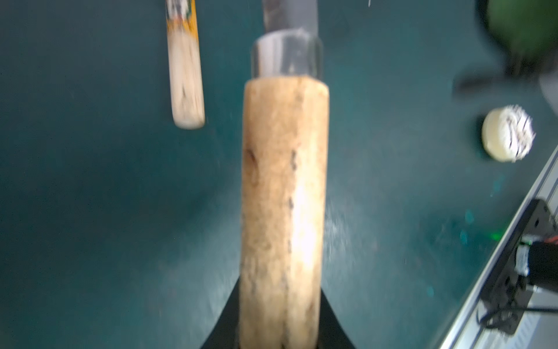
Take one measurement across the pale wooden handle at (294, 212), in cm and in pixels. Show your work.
Actual size ≈ 2.3 cm
Endpoints: (242, 211), (324, 213)
Apparent size = √((324 − 242)² + (213 − 211)²) = 82 px
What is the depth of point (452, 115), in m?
0.266
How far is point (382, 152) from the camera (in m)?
0.224
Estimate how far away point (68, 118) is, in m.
0.135
